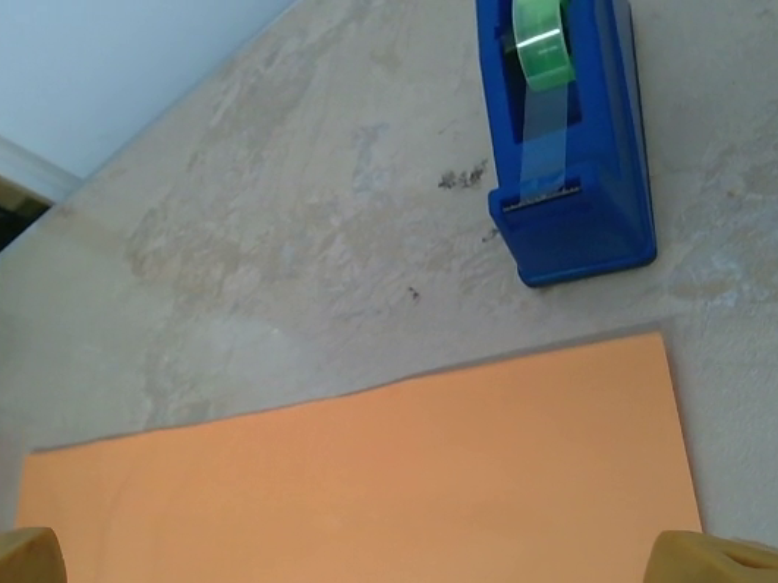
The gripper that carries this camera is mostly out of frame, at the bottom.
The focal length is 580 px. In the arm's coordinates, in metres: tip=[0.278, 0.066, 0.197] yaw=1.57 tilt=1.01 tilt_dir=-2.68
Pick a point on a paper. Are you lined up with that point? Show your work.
Paper: at (353, 542)
Spot straight below the gripper: (624, 575)
Gap right in the image ≈ -0.135 m
Gap up in the image ≈ 0.018 m
Image right, in the arm's axes = (cos(yaw), sin(yaw)) = (cos(1.57), sin(1.57)) = (0.001, 1.000)
Image up, in the arm's axes = (-sin(yaw), cos(yaw)) = (-1.000, 0.001)
Move = gap right · image right + gap up · image up = -0.135 · (0.001, 1.000) + 0.018 · (-1.000, 0.001) = (-0.018, -0.135) m
Goal = tip + move = (0.278, 0.066) + (-0.018, -0.135) = (0.260, -0.069) m
Distance to move = √((-0.018)² + (-0.135)²) = 0.136 m
Lined up (within 0.02 m)? 0.136 ≥ 0.02, so no
